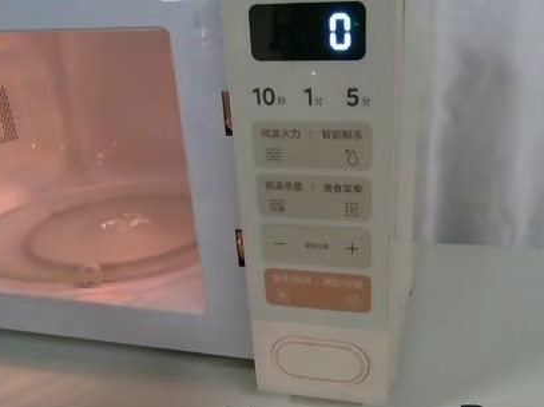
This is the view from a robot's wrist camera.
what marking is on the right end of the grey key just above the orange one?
a plus sign
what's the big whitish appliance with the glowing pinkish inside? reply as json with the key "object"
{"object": "microwave"}
What's the camera depth reading for the orange key at pixel (318,290) (m)? Leave out the unit.
0.28
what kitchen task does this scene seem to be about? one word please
heating
Find the depth of point (451,130). [m] Leave out the unit.
0.58
From this vantage point, how far off is point (457,76) (m)? Leave out the unit.
0.56
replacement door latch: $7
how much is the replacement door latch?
7 dollars
Distance of point (366,216) from the lens (m)? Leave out the unit.
0.26
